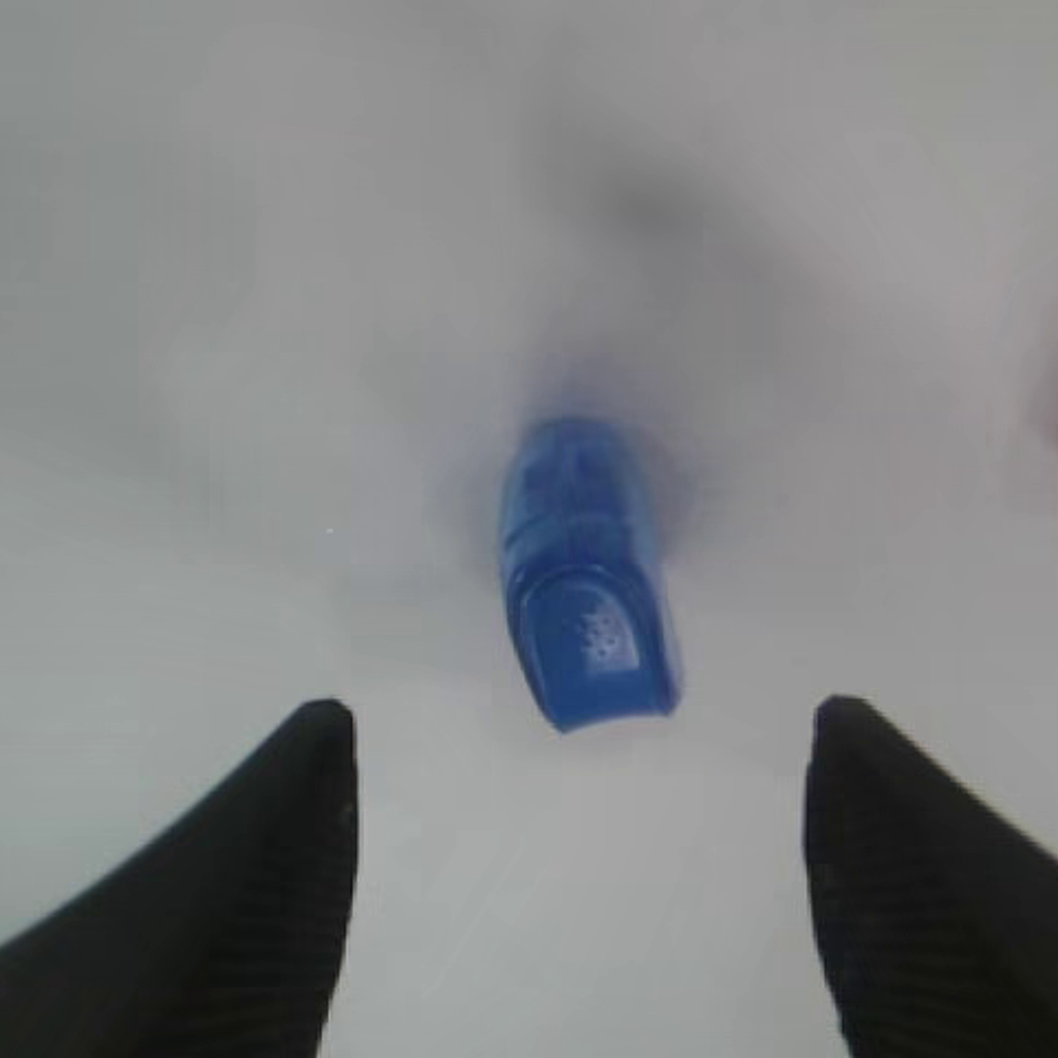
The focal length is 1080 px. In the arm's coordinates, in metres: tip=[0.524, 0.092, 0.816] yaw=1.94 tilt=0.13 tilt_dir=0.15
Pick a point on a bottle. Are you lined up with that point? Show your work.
Bottle: pixel (585, 600)
Spot straight below the gripper: (586, 695)
Error right in the picture ~ 0.000 m
Error up in the picture ~ 0.014 m
Picture right, in the arm's axes = (cos(yaw), sin(yaw)) = (cos(1.94), sin(1.94)) = (-0.361, 0.933)
Picture up, in the arm's axes = (-sin(yaw), cos(yaw)) = (-0.933, -0.361)
Move = error right * picture right + error up * picture up = 0.000 * (-0.361, 0.933) + 0.014 * (-0.933, -0.361) = (-0.013, -0.005) m
Goal = tip + move = (0.524, 0.092) + (-0.013, -0.005) = (0.511, 0.087) m
Distance to move = sqrt((-0.013)**2 + (-0.005)**2) = 0.014 m
Lined up (within 0.02 m)? 0.014 < 0.02, so yes
